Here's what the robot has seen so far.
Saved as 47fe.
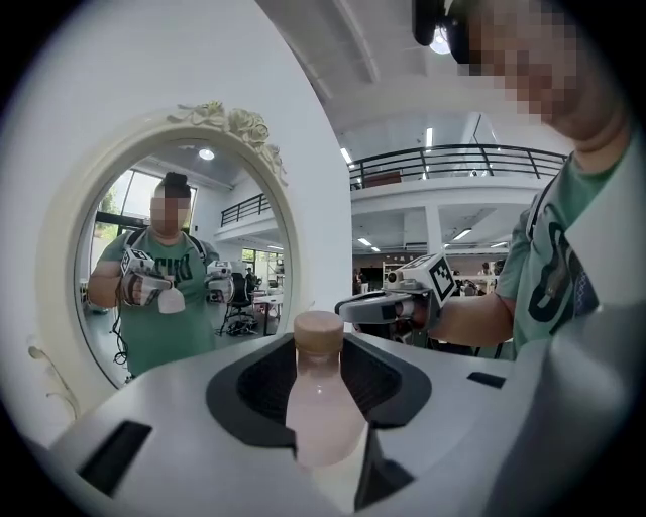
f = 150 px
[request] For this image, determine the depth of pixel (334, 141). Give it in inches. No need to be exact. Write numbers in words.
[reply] thirty-four inches
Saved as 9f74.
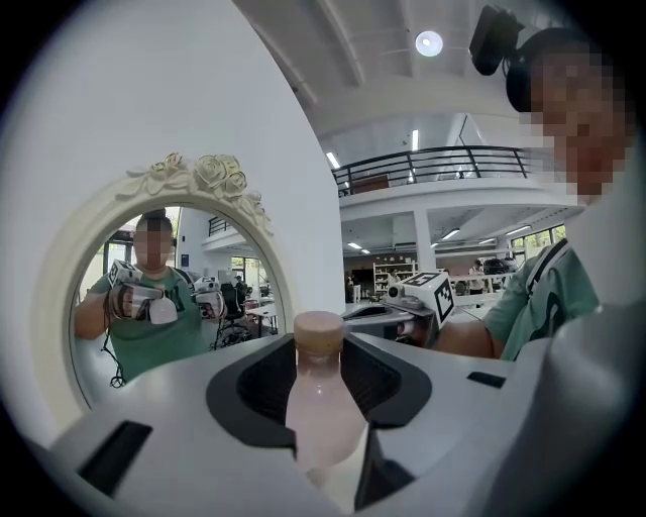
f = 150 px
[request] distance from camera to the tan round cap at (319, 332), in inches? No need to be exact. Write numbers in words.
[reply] four inches
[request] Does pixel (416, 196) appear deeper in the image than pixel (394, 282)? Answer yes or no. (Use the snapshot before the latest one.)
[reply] yes
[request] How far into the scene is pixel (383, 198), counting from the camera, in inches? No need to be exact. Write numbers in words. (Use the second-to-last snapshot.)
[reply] one hundred three inches
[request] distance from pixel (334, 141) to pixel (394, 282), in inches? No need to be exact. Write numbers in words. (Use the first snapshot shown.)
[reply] forty-one inches
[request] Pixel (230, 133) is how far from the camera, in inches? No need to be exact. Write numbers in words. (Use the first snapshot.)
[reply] nine inches
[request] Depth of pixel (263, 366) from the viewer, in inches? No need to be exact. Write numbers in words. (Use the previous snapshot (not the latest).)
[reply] three inches
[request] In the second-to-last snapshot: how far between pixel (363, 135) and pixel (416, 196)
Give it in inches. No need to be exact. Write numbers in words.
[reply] one hundred eight inches
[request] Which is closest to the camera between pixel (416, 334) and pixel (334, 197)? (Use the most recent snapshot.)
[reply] pixel (416, 334)
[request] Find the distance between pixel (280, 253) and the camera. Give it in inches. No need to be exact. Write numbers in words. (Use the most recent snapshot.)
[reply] fifteen inches
